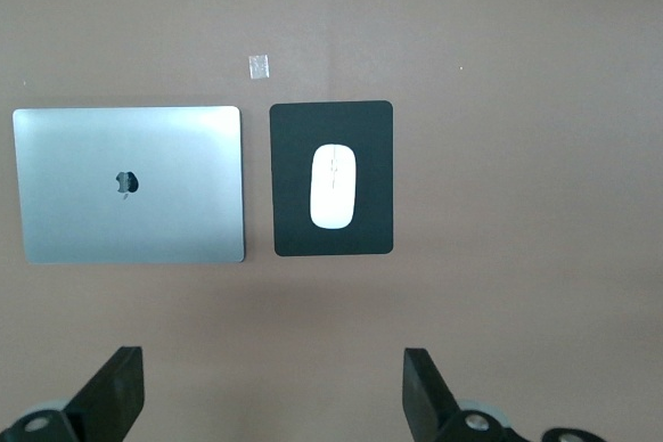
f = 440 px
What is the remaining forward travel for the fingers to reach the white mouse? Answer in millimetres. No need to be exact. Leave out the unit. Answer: 436
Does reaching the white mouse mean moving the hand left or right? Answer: right
